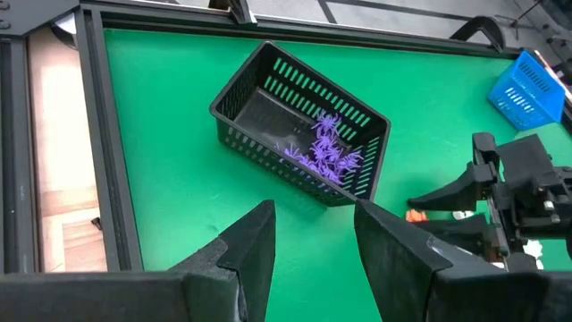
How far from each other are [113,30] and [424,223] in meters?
0.369

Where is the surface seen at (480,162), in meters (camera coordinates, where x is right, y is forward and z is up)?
(0.208, 0.311, 0.003)

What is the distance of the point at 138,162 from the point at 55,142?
55mm

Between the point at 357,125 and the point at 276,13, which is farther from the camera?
the point at 276,13

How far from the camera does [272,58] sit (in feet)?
0.925

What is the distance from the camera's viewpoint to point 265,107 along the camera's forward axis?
30.7 centimetres

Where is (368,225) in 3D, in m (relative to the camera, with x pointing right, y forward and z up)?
(0.025, 0.091, -0.019)

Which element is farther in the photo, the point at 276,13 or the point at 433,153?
the point at 276,13

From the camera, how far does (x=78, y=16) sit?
0.241m

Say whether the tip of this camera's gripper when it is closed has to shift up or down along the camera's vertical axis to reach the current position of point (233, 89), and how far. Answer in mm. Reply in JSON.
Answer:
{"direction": "up", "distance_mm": 82}

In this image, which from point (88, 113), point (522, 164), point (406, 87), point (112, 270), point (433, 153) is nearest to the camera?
point (112, 270)

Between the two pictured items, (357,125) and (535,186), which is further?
(357,125)

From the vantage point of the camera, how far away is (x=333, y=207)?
285 mm

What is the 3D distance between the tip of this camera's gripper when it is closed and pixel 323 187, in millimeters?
146

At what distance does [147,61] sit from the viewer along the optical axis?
27.2 centimetres

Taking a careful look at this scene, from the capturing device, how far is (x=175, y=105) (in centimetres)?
26.4

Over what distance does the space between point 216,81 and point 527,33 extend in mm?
5140

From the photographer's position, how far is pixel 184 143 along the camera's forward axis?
9.88 inches

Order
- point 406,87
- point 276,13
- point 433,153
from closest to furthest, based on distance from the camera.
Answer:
point 433,153, point 406,87, point 276,13

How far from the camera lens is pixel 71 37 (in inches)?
9.25

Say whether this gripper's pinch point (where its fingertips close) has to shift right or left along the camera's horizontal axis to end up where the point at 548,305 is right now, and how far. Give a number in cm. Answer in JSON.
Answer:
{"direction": "right", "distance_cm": 2.2}

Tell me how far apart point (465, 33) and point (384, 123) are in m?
0.545

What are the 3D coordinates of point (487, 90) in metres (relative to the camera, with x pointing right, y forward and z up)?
(0.396, 0.570, 0.147)

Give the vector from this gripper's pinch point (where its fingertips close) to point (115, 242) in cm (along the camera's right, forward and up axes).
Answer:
(-12.1, 7.4, -3.1)

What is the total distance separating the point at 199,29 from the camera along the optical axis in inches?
12.16

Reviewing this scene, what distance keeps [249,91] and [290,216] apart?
0.430ft

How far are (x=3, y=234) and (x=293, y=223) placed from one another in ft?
0.633
